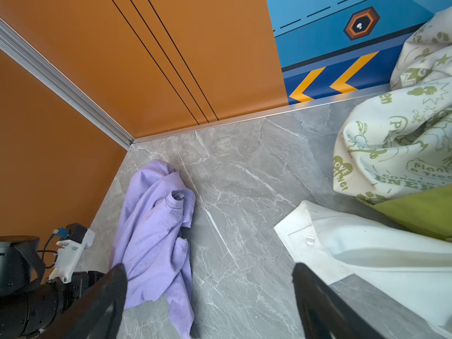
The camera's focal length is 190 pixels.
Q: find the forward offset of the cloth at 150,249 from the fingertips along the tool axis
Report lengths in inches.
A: 7.2 inches
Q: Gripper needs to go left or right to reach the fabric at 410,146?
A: right
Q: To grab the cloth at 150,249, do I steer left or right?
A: left
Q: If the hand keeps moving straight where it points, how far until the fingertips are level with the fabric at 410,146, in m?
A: 0.138 metres
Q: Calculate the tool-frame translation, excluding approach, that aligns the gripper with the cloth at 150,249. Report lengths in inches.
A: left: 4.1 inches, down: 7.7 inches
